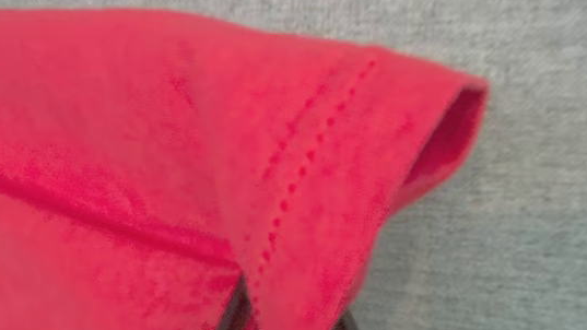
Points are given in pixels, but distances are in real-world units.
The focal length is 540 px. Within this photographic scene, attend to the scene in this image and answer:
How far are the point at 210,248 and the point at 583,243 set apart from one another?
0.077 m

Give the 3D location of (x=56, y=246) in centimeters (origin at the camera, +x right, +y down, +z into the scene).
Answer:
(-6.2, 2.1, 13.6)

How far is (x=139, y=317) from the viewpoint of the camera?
12.5 cm

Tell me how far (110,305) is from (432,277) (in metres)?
0.077

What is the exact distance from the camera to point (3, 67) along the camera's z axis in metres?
0.139

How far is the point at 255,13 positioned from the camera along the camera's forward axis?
124 mm

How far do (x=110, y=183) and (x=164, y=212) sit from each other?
0.017m

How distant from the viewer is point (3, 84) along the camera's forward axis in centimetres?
14.0

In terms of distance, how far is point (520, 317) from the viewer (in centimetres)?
10.3

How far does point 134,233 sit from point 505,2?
0.317 feet

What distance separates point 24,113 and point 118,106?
35 millimetres

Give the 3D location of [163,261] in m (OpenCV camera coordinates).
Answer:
(-0.032, 0.023, 0.126)

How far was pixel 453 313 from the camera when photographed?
10.7 cm

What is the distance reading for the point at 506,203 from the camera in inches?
4.12

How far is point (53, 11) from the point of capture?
0.140 m

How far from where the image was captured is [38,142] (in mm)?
139

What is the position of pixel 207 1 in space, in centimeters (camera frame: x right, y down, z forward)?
(-2.1, -3.8, 12.9)
